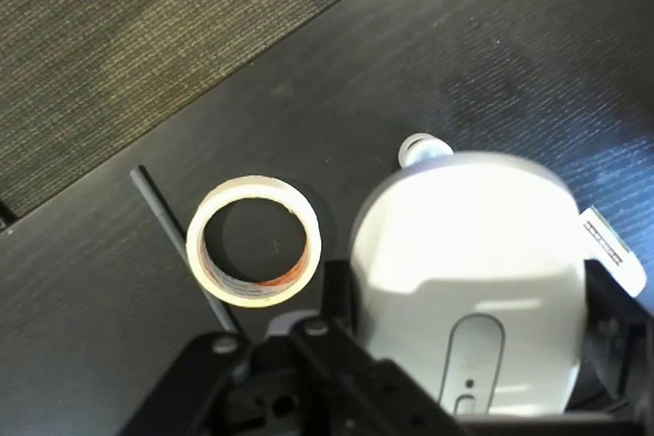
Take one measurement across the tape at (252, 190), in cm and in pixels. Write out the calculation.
Real size ≈ 9.8 cm
Edge pixels: (225, 301), (284, 182)
Apparent size = √((284 − 225)² + (301 − 182)²) = 133 px
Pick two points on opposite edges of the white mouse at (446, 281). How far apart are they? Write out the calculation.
Real size ≈ 6.0 cm
Edge pixels: (352, 280), (584, 283)
Apparent size = √((584 − 352)² + (283 − 280)²) = 232 px
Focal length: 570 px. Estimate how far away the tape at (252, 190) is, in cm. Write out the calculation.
Depth = focal length × real size ÷ apparent size = 570 × 9.8 ÷ 133 = 42.0 cm
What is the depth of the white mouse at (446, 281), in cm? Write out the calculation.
Depth = focal length × real size ÷ apparent size = 570 × 6.0 ÷ 232 = 14.7 cm
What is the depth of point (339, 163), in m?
0.412
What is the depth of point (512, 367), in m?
0.146
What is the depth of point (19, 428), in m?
0.458
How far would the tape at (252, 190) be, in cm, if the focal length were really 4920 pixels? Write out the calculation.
Depth = focal length × real size ÷ apparent size = 4920 × 9.8 ÷ 133 = 362.5 cm
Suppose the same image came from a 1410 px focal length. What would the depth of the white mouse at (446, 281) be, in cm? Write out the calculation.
Depth = focal length × real size ÷ apparent size = 1410 × 6.0 ÷ 232 = 36.5 cm
